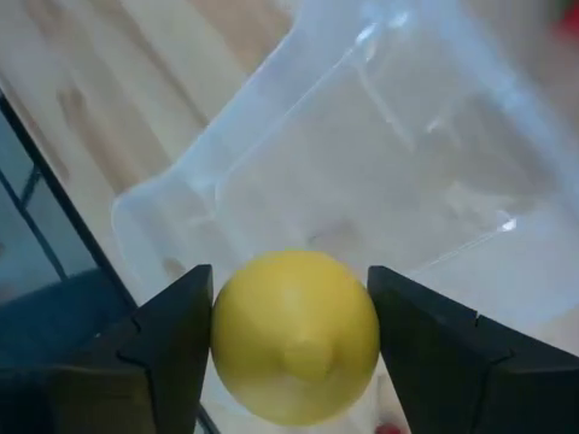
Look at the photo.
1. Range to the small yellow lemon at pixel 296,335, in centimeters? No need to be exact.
8
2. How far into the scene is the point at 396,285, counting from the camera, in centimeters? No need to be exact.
9
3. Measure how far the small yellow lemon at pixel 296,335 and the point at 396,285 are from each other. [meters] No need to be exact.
0.03
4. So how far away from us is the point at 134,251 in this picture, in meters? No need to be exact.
0.35
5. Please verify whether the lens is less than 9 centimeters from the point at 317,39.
No
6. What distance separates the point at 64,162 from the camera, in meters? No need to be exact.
0.37
